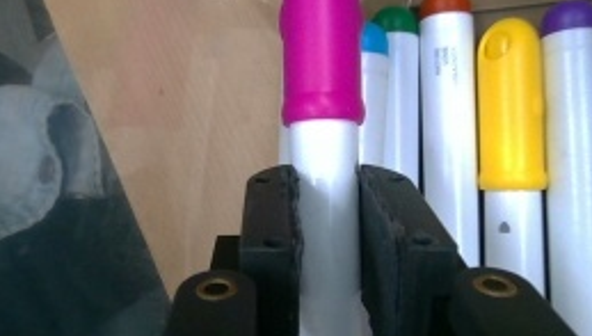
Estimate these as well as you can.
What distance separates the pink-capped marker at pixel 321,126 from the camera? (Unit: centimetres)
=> 9.5 cm.
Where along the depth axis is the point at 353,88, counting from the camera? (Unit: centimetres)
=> 9.7 cm.
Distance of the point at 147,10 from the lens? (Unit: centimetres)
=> 19.1 cm.
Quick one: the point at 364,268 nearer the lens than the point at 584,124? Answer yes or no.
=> Yes.
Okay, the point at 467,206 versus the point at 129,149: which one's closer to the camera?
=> The point at 467,206.
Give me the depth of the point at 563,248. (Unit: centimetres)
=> 12.8 cm.
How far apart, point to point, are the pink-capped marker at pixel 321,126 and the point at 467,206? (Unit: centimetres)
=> 5.9 cm.
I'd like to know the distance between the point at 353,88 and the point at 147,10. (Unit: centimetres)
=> 12.5 cm.
